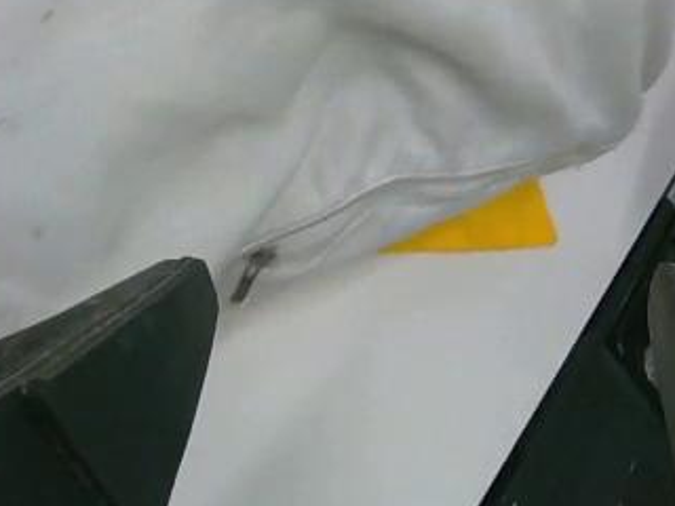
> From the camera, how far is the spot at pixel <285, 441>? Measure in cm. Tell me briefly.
The camera is 33.2 cm from the spot at pixel <285, 441>.
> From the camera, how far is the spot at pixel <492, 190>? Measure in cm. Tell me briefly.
The camera is 30.4 cm from the spot at pixel <492, 190>.
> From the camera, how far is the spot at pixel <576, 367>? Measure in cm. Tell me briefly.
The camera is 43.8 cm from the spot at pixel <576, 367>.
